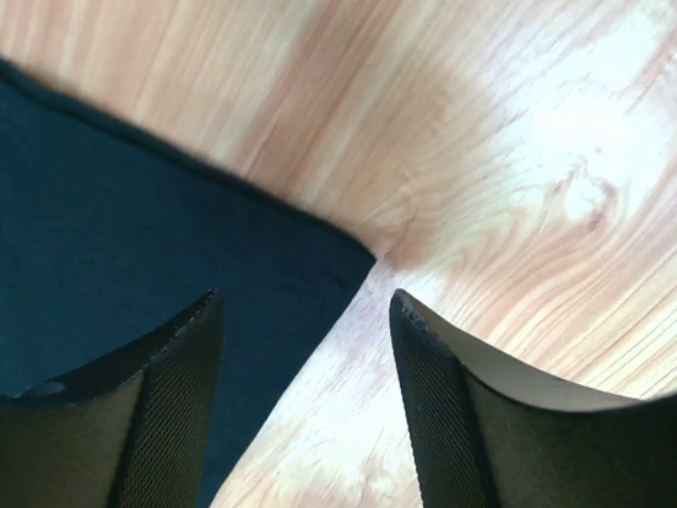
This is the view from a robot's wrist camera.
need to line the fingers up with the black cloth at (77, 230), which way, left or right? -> Left.
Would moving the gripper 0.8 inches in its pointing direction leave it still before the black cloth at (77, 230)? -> Yes.
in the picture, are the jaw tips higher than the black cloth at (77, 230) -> No.
